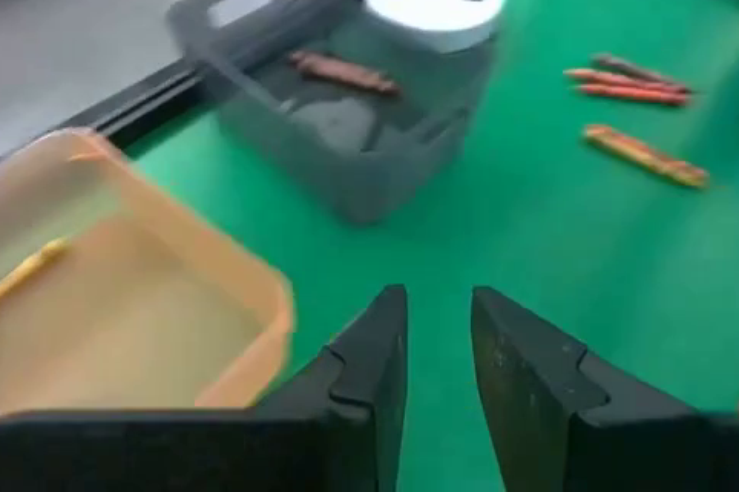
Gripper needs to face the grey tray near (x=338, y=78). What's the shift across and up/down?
Left: 5.9 cm, up: 2.5 cm.
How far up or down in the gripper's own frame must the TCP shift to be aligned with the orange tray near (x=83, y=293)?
Down: 8.8 cm.
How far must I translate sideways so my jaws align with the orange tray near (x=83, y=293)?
Left: 20.0 cm.
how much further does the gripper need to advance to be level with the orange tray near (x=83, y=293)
16.8 cm.
